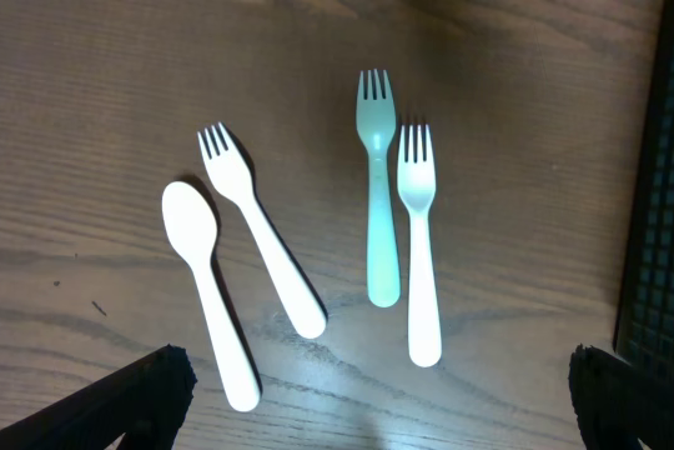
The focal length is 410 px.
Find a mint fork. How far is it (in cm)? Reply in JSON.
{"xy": [375, 98], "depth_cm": 27.1}
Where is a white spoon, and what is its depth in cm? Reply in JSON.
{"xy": [191, 226], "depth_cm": 27.1}
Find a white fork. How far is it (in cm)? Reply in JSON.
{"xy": [416, 160], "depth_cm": 27.3}
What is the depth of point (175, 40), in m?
0.27
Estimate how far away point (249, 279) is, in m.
0.28
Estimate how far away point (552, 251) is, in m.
0.28
